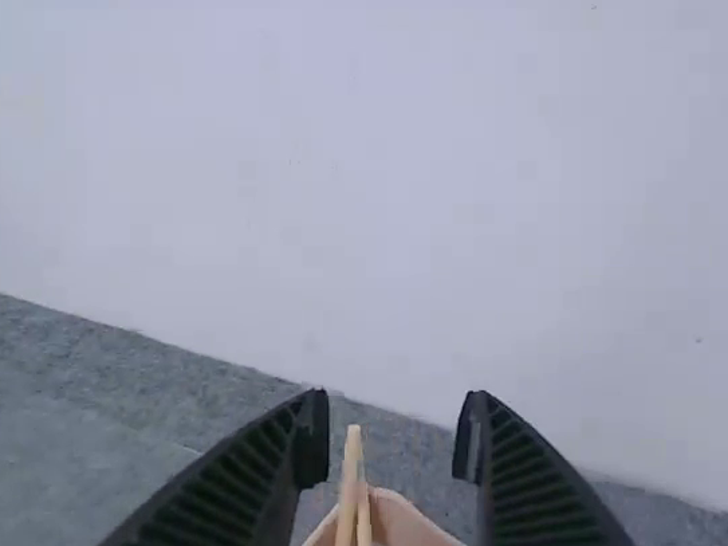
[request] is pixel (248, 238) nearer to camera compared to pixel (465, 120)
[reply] No
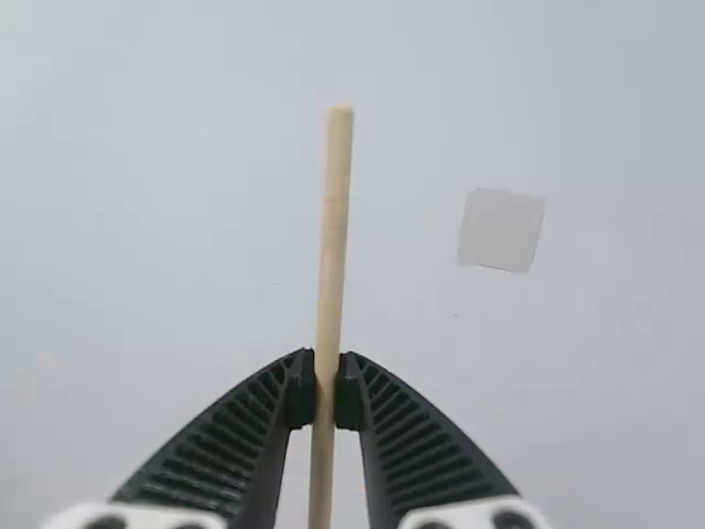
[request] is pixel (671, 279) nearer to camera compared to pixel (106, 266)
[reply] Yes
